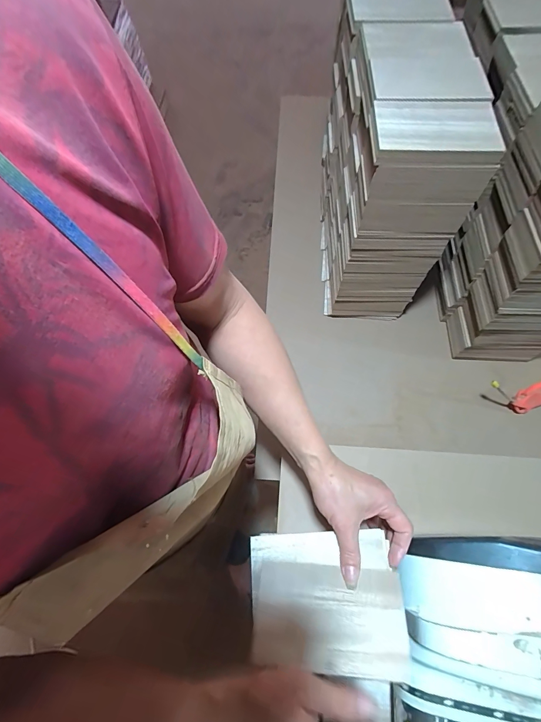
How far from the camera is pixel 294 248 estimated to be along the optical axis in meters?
1.46

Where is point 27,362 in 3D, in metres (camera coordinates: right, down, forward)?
(-0.109, 0.003, 0.152)

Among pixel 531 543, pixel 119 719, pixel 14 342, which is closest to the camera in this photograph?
pixel 14 342

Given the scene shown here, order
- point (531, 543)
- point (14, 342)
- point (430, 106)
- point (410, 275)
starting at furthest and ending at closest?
point (410, 275)
point (430, 106)
point (531, 543)
point (14, 342)

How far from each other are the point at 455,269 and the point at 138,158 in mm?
749

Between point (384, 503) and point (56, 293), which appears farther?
point (384, 503)

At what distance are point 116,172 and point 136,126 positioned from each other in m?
0.03

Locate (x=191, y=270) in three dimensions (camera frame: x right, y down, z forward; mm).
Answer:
(-67, -74, 293)

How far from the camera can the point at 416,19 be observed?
0.61 meters

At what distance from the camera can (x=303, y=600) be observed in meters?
0.34

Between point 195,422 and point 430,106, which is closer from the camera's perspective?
point 195,422

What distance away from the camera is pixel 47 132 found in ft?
0.54

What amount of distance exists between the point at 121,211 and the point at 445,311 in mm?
746

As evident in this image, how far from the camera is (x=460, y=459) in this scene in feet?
1.67

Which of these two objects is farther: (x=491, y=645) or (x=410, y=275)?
(x=410, y=275)

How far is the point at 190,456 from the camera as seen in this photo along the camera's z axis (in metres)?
0.30

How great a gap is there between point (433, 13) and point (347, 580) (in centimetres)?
87.6

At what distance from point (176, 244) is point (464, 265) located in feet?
2.31

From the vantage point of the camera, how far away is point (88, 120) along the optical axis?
0.17 metres

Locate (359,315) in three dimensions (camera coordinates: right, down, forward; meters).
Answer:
(0.213, -0.097, 0.786)

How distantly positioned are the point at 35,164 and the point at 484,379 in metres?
0.82

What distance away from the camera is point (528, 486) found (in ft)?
1.59

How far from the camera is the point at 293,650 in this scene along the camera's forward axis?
12.41 inches
